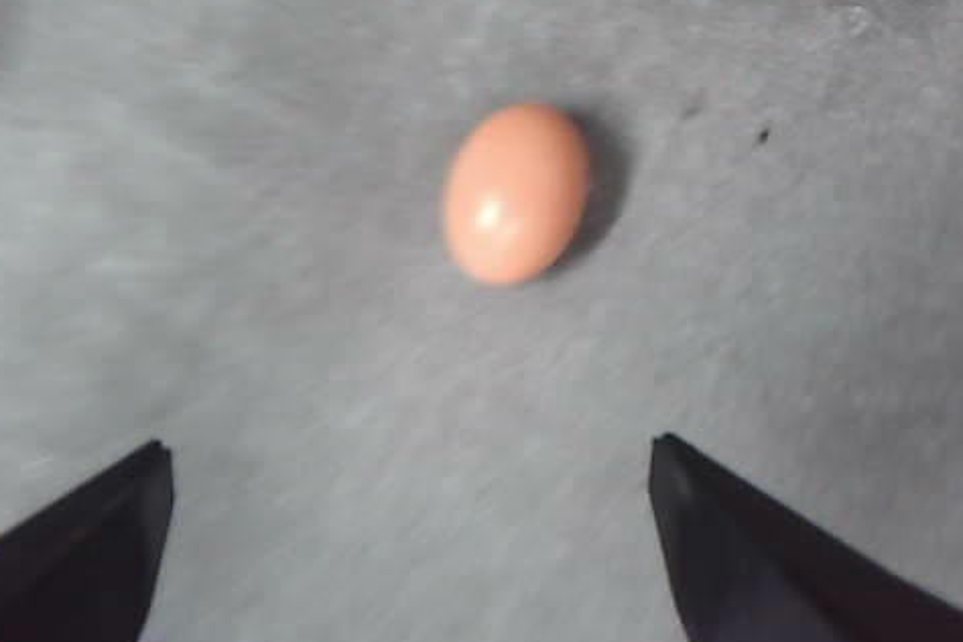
Would the hand remain short of the egg @ x=517, y=194 following a 250 mm forward move along its axis?
Answer:
no
Which side of the fingers is the egg @ x=517, y=194 on, and how far over? Answer in mm.
Answer:
32 mm right
